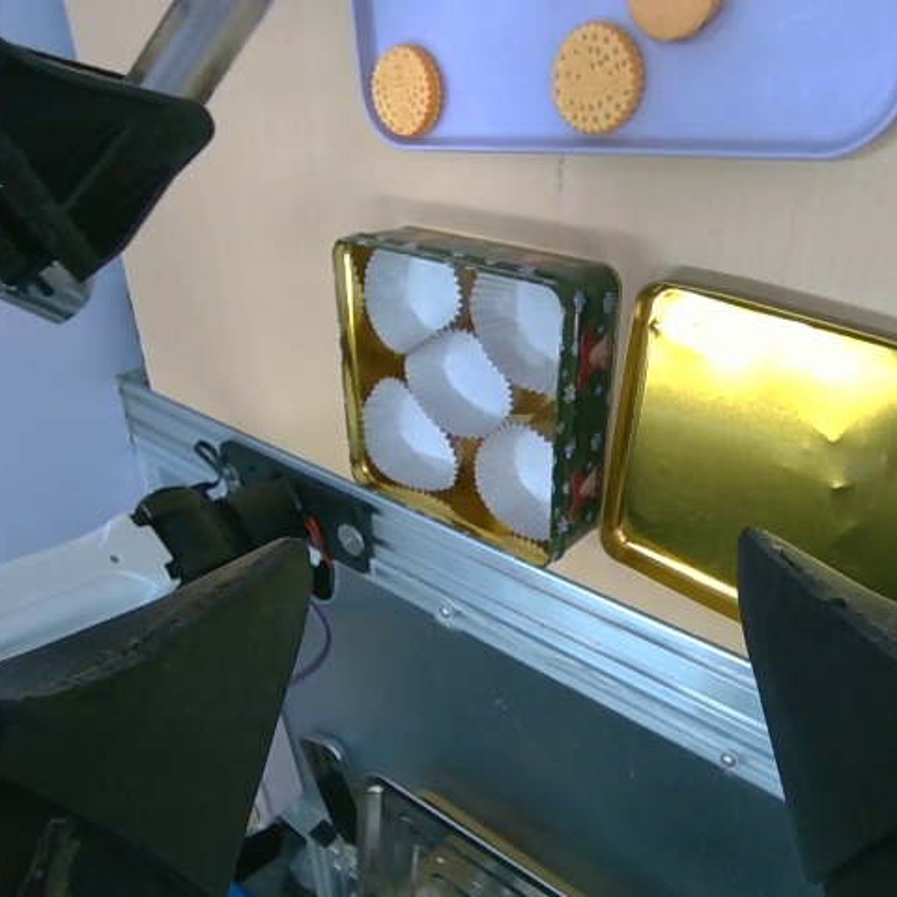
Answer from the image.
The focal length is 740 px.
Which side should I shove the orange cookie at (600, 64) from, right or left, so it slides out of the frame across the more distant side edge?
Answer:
Right
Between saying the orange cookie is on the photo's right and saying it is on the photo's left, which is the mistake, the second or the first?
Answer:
The second
